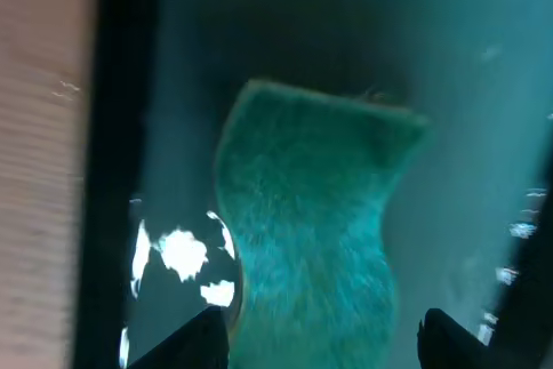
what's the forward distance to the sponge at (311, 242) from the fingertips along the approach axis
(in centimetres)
4.4 cm

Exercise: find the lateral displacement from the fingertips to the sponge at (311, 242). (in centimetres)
left by 0.4 cm

